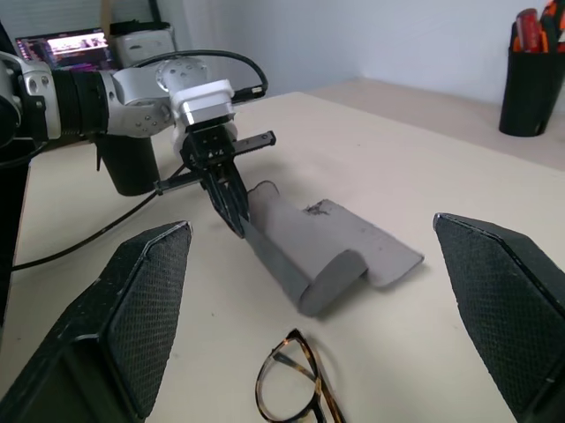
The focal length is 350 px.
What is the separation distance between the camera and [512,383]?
2.67 inches

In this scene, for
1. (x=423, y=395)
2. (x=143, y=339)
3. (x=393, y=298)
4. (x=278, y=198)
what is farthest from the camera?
(x=278, y=198)

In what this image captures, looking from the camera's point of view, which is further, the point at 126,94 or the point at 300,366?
the point at 126,94

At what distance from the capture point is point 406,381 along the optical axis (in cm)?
21.6

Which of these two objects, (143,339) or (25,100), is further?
(25,100)

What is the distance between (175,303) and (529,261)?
0.256 ft

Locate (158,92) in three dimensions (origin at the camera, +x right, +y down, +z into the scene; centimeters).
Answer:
(-11.7, -11.6, 33.5)

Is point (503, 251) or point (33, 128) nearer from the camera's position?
point (503, 251)

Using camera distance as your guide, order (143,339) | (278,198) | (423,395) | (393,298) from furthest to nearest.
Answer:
(278,198), (393,298), (423,395), (143,339)

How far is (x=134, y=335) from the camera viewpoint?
6.4 cm

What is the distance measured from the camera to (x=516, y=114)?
1.621 feet

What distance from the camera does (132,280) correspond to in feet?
0.216

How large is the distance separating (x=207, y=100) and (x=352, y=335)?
8.95 inches

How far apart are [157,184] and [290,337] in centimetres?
19.0

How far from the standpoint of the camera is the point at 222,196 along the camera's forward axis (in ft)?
1.068

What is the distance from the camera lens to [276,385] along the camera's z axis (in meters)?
0.225

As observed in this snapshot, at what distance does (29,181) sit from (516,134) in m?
0.766

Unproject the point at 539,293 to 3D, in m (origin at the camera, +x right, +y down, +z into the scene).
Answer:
(0.047, 0.015, 0.062)

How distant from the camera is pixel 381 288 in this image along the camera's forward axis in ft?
0.925

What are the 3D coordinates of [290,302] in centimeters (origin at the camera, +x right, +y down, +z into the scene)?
(1.0, 7.4, 28.2)

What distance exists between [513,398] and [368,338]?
18.6cm

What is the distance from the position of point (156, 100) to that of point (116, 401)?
12.77 inches

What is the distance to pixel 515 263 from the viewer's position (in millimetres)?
68
